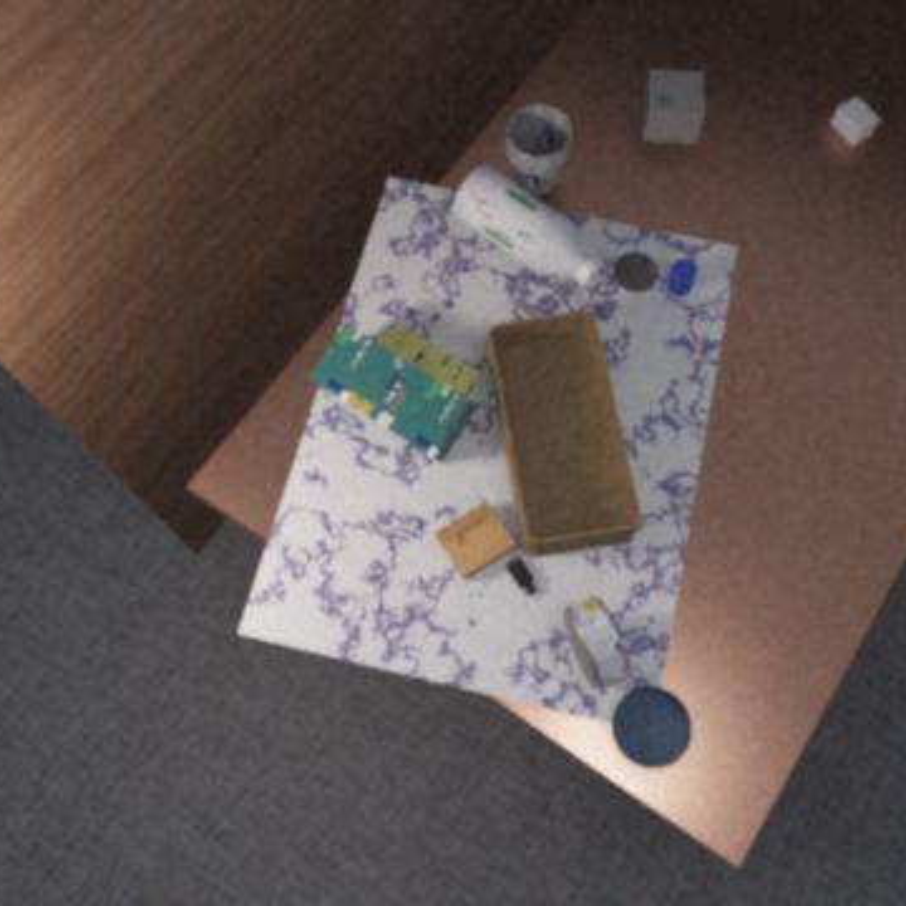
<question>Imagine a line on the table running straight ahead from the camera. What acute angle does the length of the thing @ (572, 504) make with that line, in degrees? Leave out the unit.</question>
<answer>4</answer>
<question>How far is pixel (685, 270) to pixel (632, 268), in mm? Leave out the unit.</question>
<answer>68</answer>
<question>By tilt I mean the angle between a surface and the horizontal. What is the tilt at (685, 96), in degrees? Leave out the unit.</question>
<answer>1</answer>
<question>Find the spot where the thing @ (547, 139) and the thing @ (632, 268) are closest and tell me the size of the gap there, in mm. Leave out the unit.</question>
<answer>119</answer>
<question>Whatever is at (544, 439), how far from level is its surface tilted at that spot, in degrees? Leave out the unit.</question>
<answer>0</answer>
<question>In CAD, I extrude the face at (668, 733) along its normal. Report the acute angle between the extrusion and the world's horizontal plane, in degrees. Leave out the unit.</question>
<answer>90</answer>
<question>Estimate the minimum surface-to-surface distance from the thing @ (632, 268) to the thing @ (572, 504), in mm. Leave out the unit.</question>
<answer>71</answer>
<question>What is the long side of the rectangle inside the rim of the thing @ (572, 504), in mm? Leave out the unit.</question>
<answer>241</answer>
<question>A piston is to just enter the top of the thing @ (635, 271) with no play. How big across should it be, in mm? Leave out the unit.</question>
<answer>49</answer>
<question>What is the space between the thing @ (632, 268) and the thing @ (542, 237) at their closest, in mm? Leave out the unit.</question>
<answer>24</answer>
